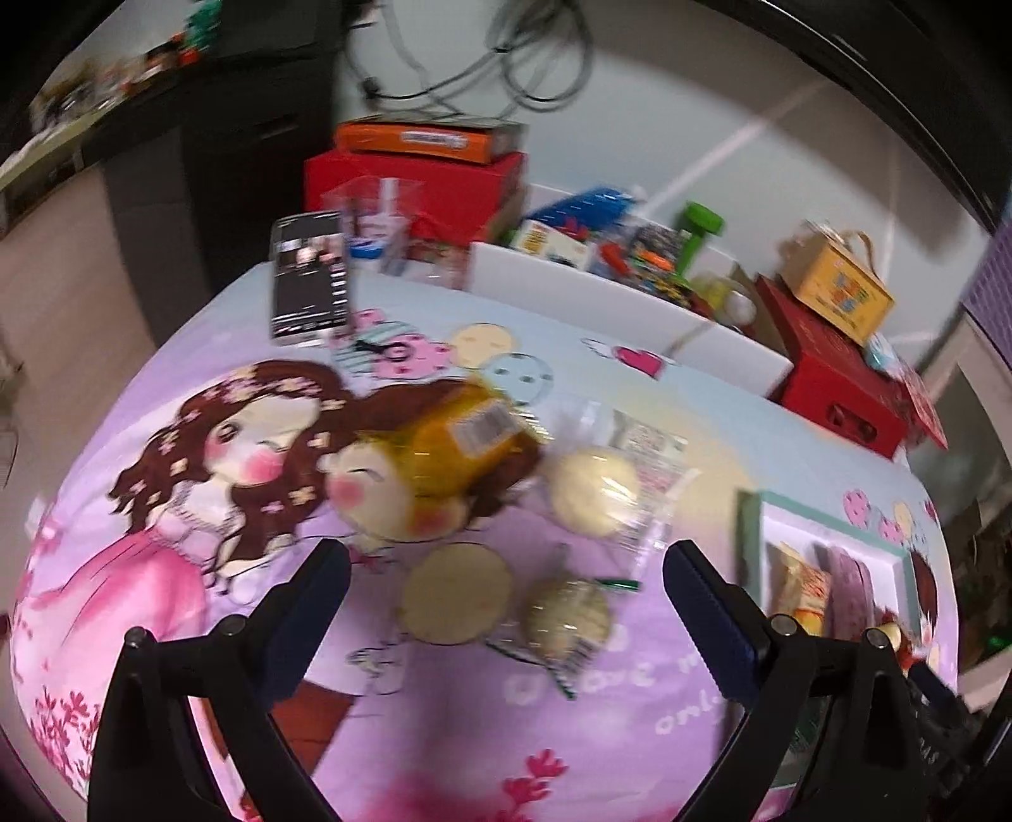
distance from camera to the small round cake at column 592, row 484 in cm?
22 centimetres.

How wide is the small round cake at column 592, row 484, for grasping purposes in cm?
6 centimetres.

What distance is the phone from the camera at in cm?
32 centimetres.

